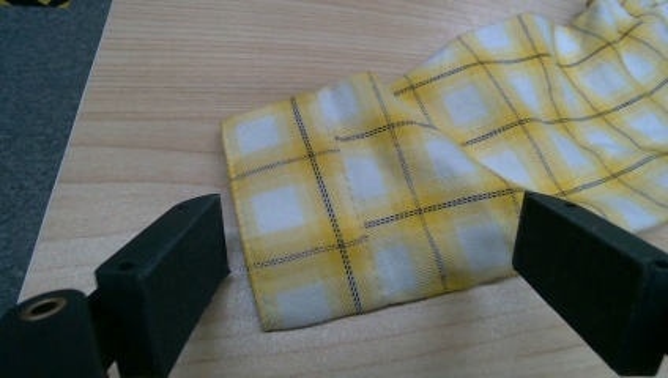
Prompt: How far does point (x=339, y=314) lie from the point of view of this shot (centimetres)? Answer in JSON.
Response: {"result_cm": 9.9}

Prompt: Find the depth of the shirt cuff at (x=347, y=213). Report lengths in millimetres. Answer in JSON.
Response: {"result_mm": 102}

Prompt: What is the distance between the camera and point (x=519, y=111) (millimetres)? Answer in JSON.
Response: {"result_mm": 129}

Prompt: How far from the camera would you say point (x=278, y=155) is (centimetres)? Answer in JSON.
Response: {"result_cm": 10.9}

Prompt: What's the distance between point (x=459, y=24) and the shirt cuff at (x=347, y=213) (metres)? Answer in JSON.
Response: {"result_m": 0.130}

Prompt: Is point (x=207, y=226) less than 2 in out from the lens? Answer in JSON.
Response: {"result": false}

